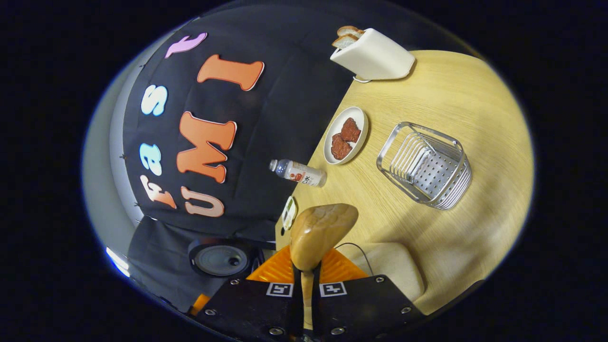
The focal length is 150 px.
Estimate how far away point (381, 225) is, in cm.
24.0
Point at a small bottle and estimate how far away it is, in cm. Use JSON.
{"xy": [290, 170], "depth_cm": 44.4}
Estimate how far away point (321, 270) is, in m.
0.084
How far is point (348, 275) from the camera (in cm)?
7.6
